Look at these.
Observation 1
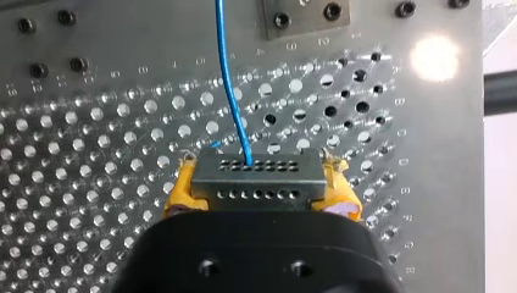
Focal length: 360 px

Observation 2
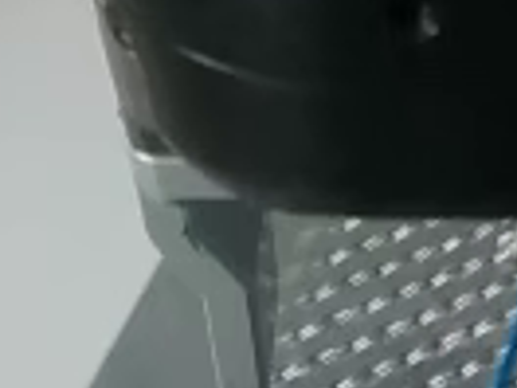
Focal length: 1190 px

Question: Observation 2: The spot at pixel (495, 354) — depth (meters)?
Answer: 0.418 metres

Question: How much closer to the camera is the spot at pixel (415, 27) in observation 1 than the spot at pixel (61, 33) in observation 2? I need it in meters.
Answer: 1.560 metres

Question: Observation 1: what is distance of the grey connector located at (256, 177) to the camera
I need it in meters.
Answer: 0.116 metres

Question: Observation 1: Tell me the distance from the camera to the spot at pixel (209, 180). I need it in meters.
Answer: 0.115 metres

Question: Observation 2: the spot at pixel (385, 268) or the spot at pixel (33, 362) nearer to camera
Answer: the spot at pixel (385, 268)

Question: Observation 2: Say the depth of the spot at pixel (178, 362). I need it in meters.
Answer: 0.418 metres

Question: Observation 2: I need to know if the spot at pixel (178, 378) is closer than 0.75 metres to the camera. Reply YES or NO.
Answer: YES

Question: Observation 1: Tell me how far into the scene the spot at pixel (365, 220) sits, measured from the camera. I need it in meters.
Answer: 0.254 metres

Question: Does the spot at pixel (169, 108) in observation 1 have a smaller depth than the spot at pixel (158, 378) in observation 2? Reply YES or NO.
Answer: YES

